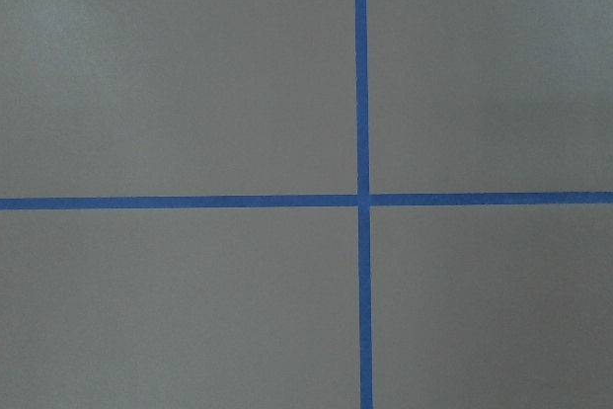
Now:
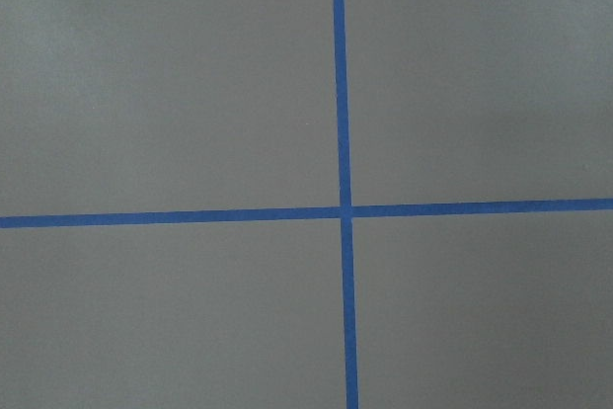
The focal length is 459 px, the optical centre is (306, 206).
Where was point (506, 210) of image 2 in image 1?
[530, 202]
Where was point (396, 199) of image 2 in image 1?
[416, 187]
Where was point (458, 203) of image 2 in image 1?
[480, 193]
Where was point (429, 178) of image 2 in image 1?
[451, 167]
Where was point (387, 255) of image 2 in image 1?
[405, 245]
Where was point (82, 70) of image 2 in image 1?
[93, 47]
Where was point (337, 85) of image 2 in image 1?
[357, 68]
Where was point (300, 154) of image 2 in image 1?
[318, 139]
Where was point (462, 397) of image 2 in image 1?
[479, 392]
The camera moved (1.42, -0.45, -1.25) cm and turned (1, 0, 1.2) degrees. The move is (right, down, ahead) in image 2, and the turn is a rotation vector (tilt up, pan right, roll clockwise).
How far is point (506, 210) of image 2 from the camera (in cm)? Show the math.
Match in image 1: (530, 202)
Lens distortion: small
Corrected for the turn = (530, 202) rotated by (-1, 0, -1.2) degrees = (530, 205)
Parallax in x = 530 - 506 = 24 px
Pixels from centre = 530 - 306 = 224 px
Depth = (focal length · move right - pixels from centre · move ahead) / parallax = (459 · 1.42 - 224 · (-1.25)) / 24 = (651.78 - (-280)) / 24 = 931.78 / 24 = 38.8 cm
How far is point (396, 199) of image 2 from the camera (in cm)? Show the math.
Match in image 1: (416, 187)
Lens distortion: small
Corrected for the turn = (416, 187) rotated by (-1, 0, -1.2) degrees = (416, 193)
Parallax in x = 416 - 396 = 20 px
Pixels from centre = 416 - 306 = 110 px
Depth = (focal length · move right - pixels from centre · move ahead) / parallax = (459 · 1.42 - 110 · (-1.25)) / 20 = (651.78 - (-137.5)) / 20 = 789.28 / 20 = 39.5 cm
